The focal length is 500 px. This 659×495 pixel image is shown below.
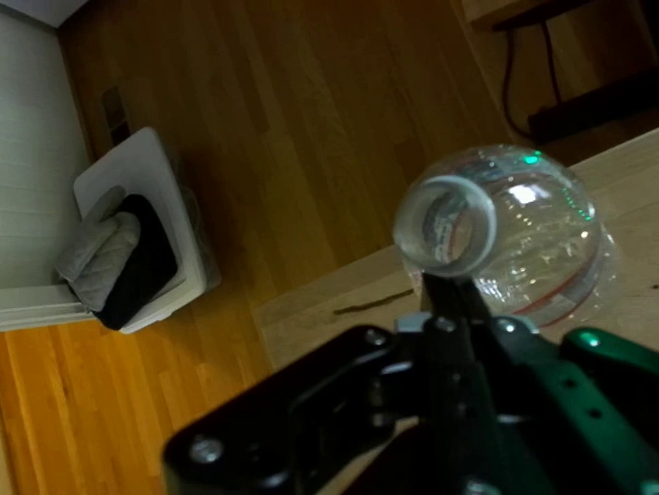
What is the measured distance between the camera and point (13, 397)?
82.92 inches

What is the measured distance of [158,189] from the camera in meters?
1.552

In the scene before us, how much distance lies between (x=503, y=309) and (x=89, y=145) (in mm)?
2007

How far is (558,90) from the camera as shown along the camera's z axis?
1.169 metres

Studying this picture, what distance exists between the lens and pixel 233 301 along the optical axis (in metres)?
1.600

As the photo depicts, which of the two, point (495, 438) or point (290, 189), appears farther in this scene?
point (290, 189)

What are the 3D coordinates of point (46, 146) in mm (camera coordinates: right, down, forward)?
(-948, -338, 1738)

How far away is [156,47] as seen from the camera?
1.781m

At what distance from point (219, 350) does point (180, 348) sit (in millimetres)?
165

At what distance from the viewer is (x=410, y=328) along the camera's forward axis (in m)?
0.135

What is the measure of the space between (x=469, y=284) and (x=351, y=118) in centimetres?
132.4

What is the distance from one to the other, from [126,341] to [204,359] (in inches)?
14.16

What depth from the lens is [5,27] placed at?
1.785 metres

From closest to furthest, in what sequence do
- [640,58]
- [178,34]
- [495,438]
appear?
[495,438]
[640,58]
[178,34]

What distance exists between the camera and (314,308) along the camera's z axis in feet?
1.431

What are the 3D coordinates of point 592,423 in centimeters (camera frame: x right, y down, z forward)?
(4.5, 3.0, 8.4)

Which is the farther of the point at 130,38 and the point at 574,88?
the point at 130,38

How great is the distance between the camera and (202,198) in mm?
1674

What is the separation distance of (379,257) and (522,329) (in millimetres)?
286

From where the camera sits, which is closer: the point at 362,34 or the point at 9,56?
the point at 362,34

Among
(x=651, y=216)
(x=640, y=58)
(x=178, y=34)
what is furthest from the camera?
(x=178, y=34)

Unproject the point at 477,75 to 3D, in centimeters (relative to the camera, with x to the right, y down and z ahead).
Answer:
(37.4, -43.3, 126.1)

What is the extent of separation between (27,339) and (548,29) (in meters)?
2.138
